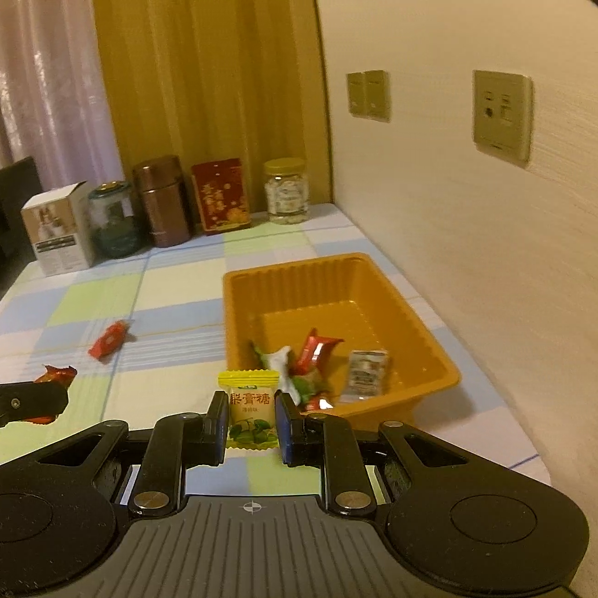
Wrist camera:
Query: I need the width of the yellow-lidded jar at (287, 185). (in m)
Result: 0.097 meters
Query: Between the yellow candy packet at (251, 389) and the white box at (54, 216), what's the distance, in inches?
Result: 28.0 inches
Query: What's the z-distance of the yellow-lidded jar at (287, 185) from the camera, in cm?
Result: 71.1 centimeters
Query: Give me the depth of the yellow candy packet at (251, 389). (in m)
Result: 0.144 meters
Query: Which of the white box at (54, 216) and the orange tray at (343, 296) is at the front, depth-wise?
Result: the orange tray
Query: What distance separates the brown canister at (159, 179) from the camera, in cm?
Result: 67.6 centimeters
